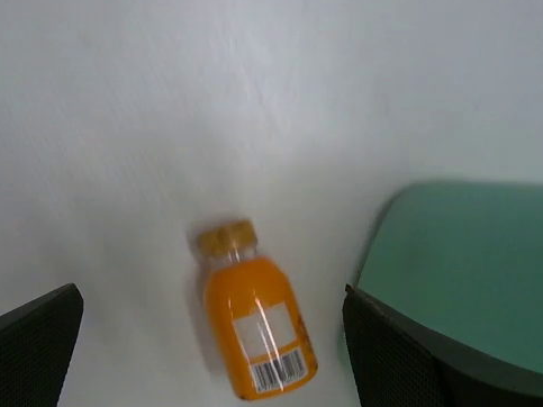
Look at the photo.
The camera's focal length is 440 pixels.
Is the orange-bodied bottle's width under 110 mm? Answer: yep
